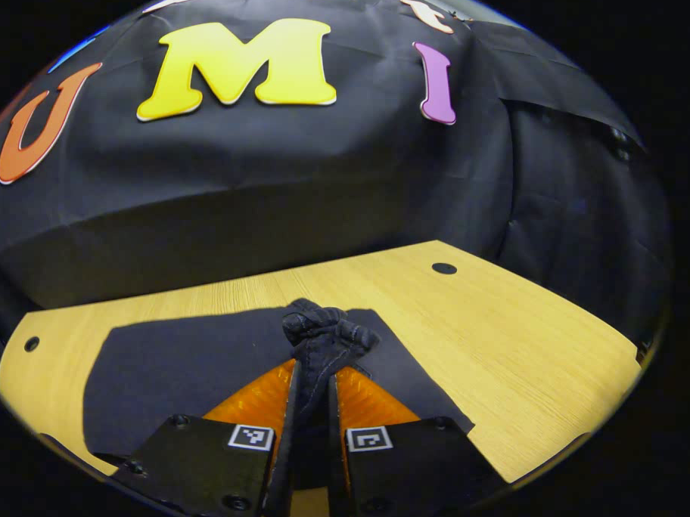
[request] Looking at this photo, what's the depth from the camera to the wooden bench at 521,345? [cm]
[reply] 25.7
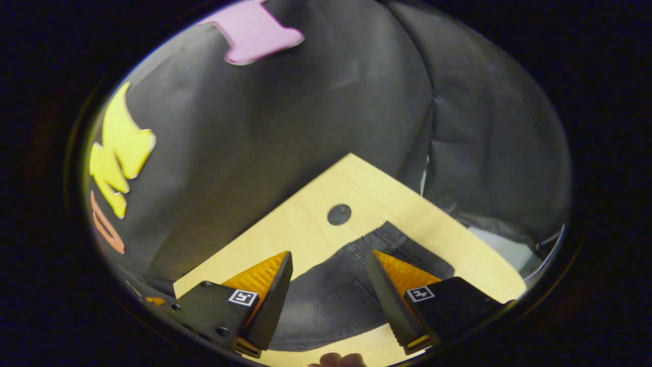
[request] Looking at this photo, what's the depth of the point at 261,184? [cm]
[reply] 36.5
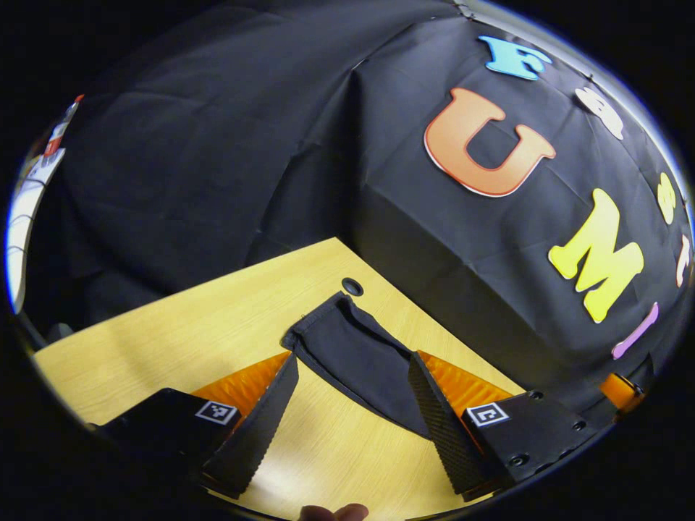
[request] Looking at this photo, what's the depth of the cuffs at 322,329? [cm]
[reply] 33.5
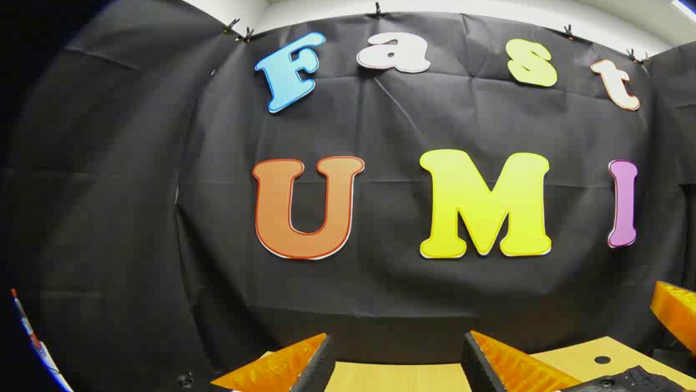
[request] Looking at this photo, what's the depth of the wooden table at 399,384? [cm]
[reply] 46.0
